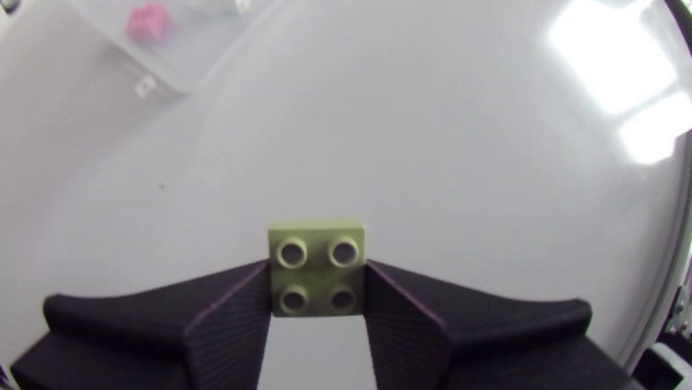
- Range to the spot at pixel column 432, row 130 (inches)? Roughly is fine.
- About 8 in
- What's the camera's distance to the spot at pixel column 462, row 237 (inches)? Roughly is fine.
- About 8 in
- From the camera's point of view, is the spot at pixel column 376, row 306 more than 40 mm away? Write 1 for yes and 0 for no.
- 1
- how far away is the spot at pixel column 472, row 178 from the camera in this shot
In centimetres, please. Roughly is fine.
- About 21 cm
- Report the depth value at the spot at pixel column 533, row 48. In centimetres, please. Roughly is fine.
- About 23 cm
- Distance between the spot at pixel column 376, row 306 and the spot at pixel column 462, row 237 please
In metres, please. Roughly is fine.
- About 0.13 m
